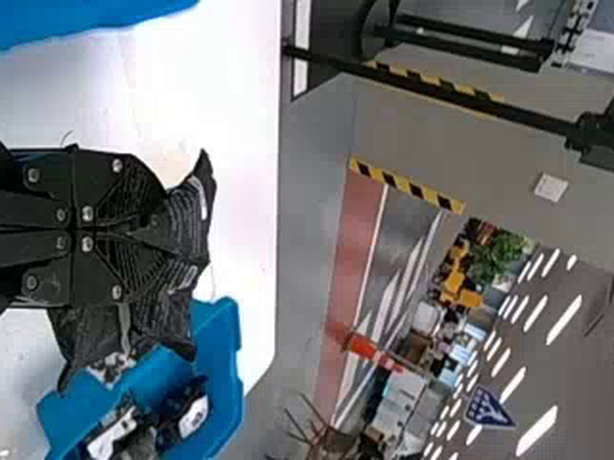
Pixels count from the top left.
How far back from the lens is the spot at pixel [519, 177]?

About 7.3 ft

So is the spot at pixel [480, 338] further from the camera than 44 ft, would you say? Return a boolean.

False

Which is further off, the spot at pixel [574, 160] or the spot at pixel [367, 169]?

The spot at pixel [367, 169]

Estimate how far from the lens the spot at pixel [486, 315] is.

About 33.1 ft

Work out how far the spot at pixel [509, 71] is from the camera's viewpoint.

About 7.7 ft

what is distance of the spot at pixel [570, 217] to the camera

About 7.2 ft

